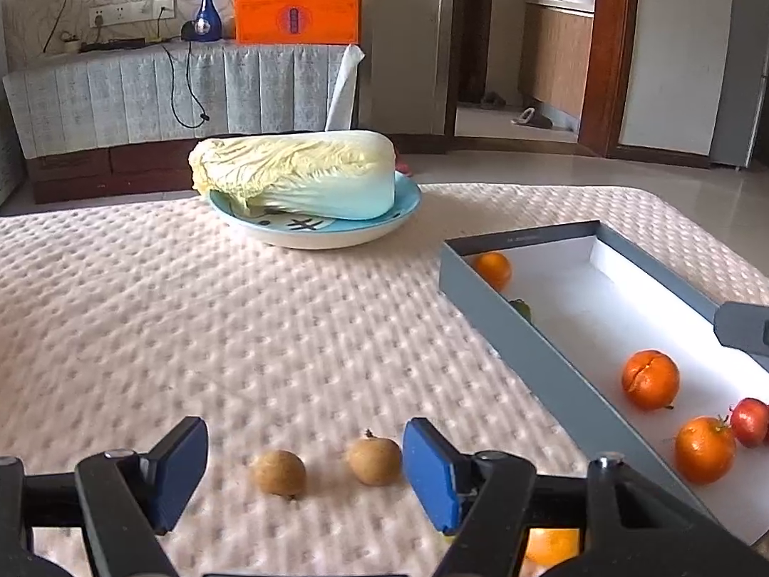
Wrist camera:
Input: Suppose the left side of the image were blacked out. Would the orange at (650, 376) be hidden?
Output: No
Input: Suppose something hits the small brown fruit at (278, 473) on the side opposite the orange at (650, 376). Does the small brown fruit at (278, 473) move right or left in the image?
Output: Right
